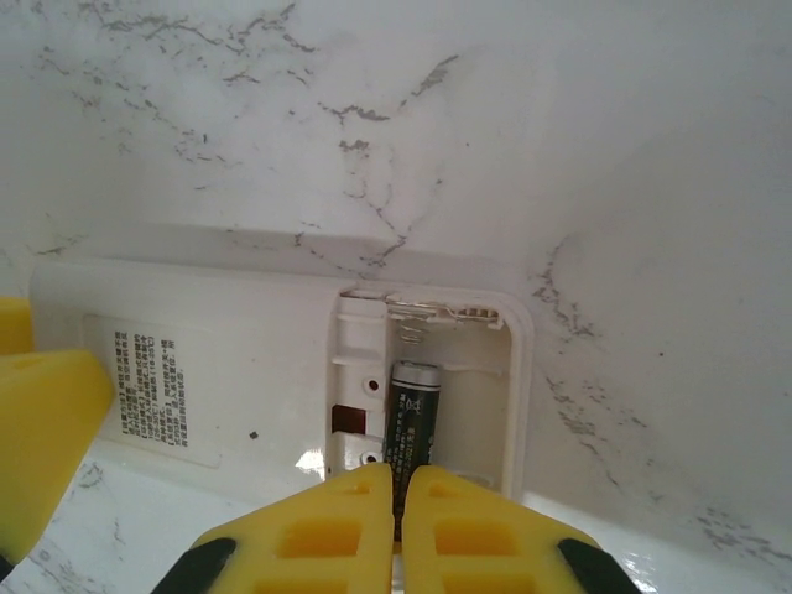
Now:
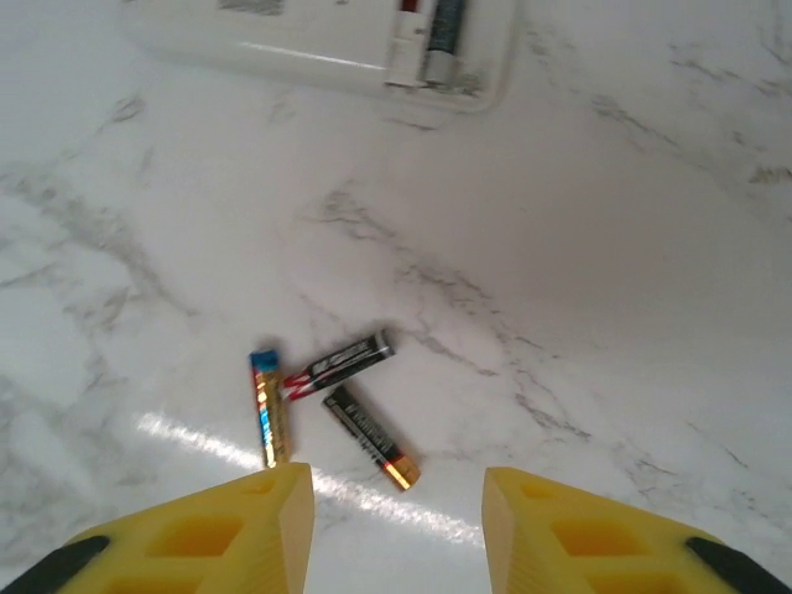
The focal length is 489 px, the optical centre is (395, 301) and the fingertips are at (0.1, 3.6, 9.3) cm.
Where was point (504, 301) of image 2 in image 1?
out of view
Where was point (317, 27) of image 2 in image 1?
[230, 463]
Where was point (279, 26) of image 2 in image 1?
[188, 460]
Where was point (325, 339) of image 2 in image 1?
out of view
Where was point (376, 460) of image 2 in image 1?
out of view
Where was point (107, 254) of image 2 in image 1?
out of view
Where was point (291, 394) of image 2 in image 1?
out of view
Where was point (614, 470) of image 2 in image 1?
out of view
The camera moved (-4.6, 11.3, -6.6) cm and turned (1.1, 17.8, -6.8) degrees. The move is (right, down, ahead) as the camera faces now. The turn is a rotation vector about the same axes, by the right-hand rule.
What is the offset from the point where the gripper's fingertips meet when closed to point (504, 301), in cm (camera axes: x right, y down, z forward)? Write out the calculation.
Same point in image 1: out of view, so can't triangulate
Depth ≈ 17.0 cm
Right of the camera = (x - centre x) * depth / focal length = (504 - 395) * 17.0 / 489 = 3.8 cm
Down from the camera = (y - centre y) * depth / focal length = (301 - 301) * 17.0 / 489 = 0.0 cm
From the fingertips = (right, down, depth) - fingertips = (3.8, 0.0, 17.0) - (0.1, 3.6, 9.3) = (3.7, -3.6, 7.7) cm
Would closing now pinch that exact spot? no
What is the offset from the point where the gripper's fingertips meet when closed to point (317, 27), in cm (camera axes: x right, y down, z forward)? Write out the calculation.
Same point in image 1: (230, 463)
Lens distortion: small
With the camera's turn undone = (230, 463) rotated by (-1.1, -17.8, 6.8) degrees = (8, 470)
Disparity in y = 470 - 27 = 443 px
Pixels from centre = 470 - 301 = 169 px
Depth = (focal length * move down - pixels from centre * move ahead) / disparity = (489 * 11.3 - 169 * (-6.6)) / 443 = (5525.7 - (-1115.4)) / 443 = 6641.1 / 443 = 15.0 cm
Right of the camera = (x - centre x) * depth / focal length = (317 - 395) * 15.0 / 489 = -2.4 cm
Down from the camera = (y - centre y) * depth / focal length = (27 - 301) * 15.0 / 489 = -8.4 cm
From the fingertips = (right, down, depth) - fingertips = (-2.4, -8.4, 15.0) - (0.1, 3.6, 9.3) = (-2.5, -12.0, 5.7) cm
Would closing now pinch that exact spot? no
